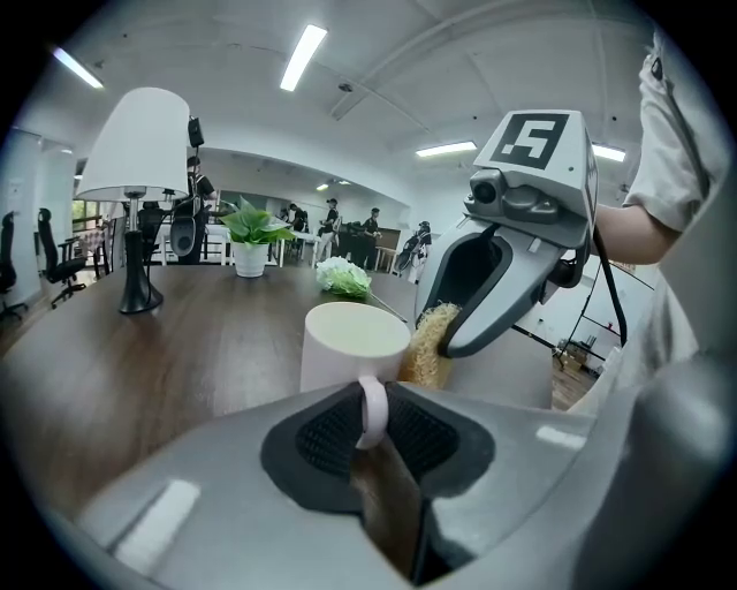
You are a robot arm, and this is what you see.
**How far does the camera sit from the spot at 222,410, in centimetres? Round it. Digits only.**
11

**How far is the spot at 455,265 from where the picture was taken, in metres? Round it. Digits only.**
0.14

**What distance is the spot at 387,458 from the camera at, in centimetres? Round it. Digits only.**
11

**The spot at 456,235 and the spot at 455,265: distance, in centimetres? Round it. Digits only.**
3

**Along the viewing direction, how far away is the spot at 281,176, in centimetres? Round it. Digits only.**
369

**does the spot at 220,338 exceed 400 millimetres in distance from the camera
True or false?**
false

